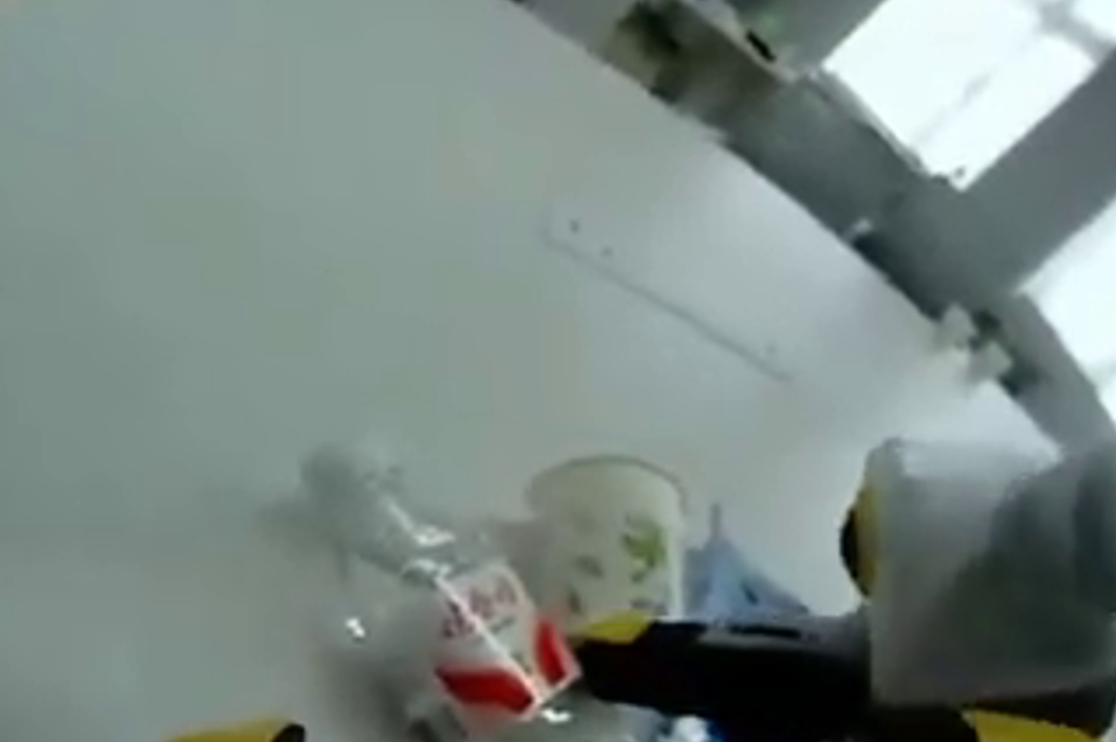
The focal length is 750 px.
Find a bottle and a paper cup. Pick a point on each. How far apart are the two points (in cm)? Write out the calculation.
Bottle: at (502, 663), depth ≈ 21.9 cm
Paper cup: at (610, 512), depth ≈ 29.3 cm
Offset across the image ≈ 5.1 cm
Depth offset = 29.3 − 21.9 = 7.4 cm
Straight-line distance = √(offset across the image² + depth offset²) = √(5.1² + 7.4²) = 9.0 cm
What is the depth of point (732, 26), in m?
3.156
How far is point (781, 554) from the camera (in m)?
0.481
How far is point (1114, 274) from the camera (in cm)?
242.6
